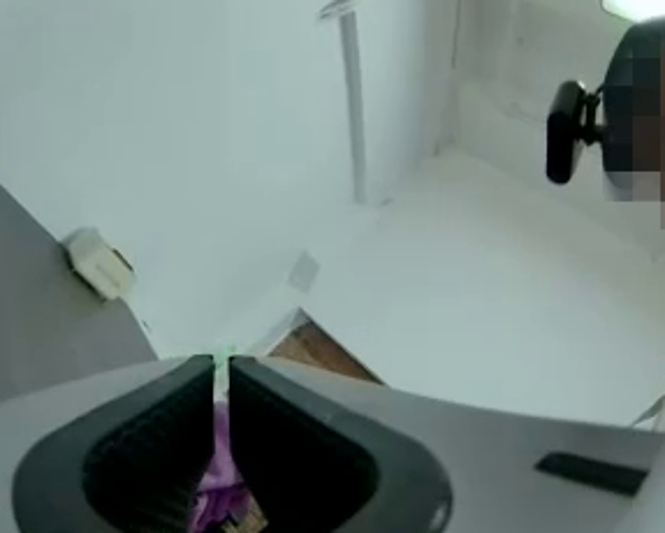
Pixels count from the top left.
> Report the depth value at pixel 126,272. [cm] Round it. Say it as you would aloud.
ninety-two centimetres
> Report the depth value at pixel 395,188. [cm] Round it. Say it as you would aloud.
two hundred forty-eight centimetres
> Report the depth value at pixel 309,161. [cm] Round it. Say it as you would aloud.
one hundred sixty centimetres
